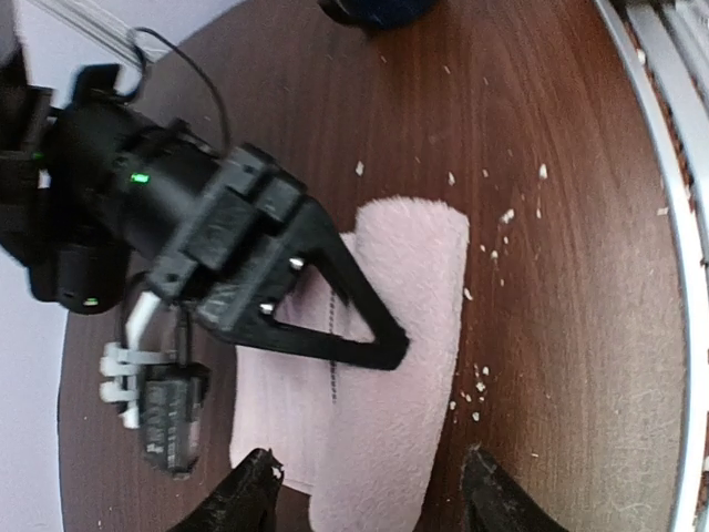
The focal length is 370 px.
Is it the case that the spot at (x=433, y=325) is closer to the camera than the spot at (x=108, y=207)? True or false?
False
Using depth, how far is the spot at (x=511, y=110) from the spot at (x=106, y=114)?
Best guess: 8.6 in.
Give me the direct distance from the spot at (x=254, y=290) to the spot at (x=351, y=479).
Estimated: 4.8 in.
